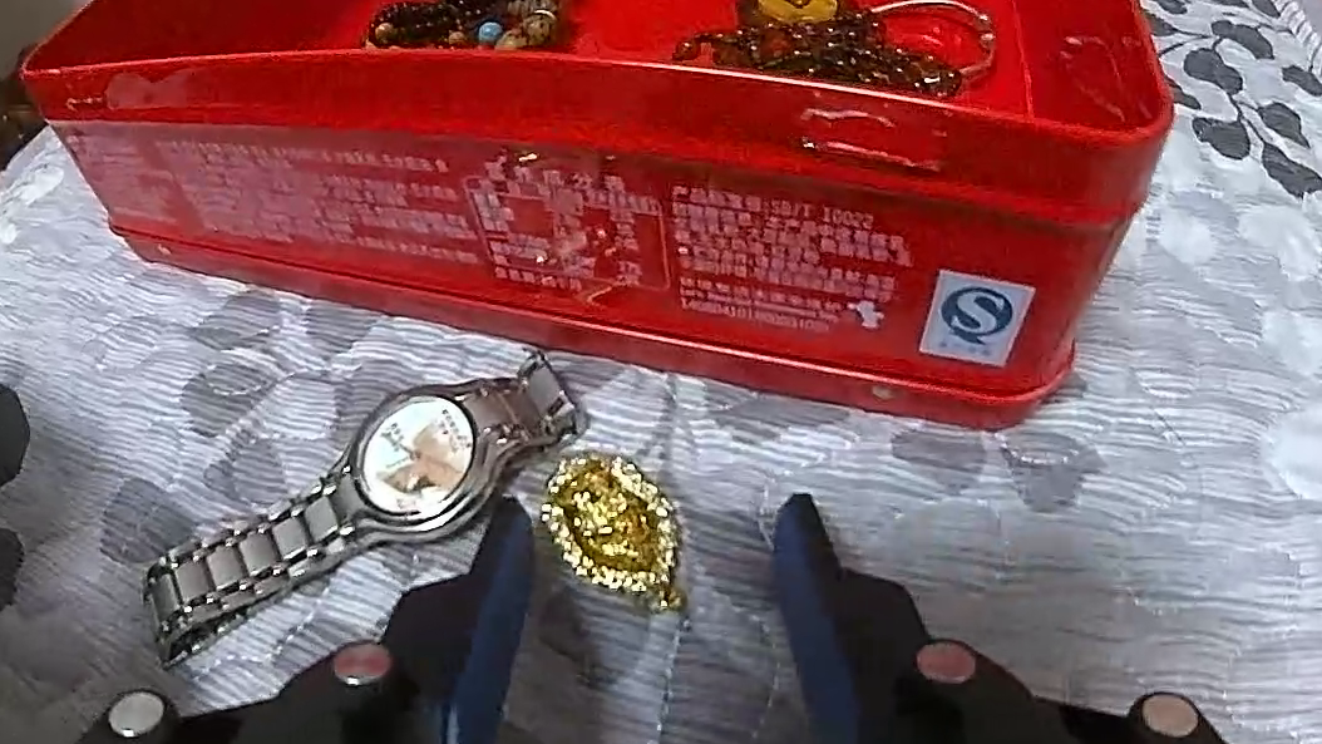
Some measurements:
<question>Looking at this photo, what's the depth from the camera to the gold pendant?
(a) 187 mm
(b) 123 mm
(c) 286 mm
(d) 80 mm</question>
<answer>b</answer>
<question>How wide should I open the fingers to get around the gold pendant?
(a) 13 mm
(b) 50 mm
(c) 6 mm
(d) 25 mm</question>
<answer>d</answer>
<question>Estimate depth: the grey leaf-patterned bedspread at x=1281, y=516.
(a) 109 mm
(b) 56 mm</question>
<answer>a</answer>
